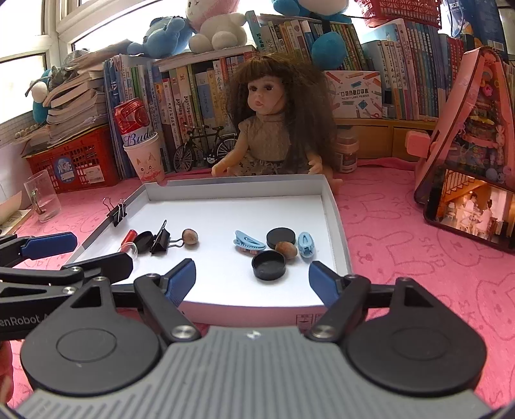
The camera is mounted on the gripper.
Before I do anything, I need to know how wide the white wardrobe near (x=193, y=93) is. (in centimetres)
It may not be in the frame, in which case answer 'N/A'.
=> N/A
Point to a black round plastic cap, then give the depth in centimetres. It may not be in the frame, in which case answer 'N/A'.
=> (x=269, y=265), 23.5 cm
